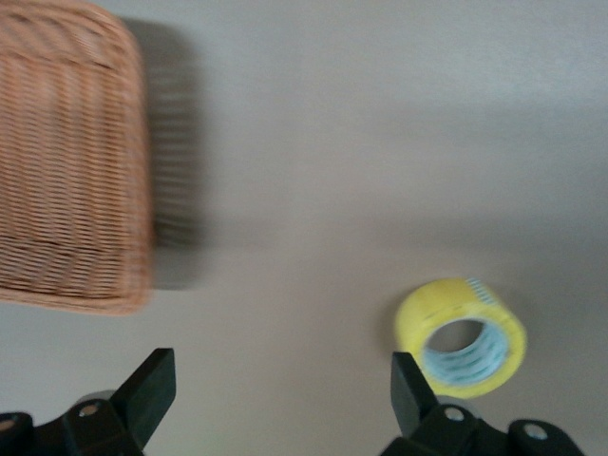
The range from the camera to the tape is 0.401 m.
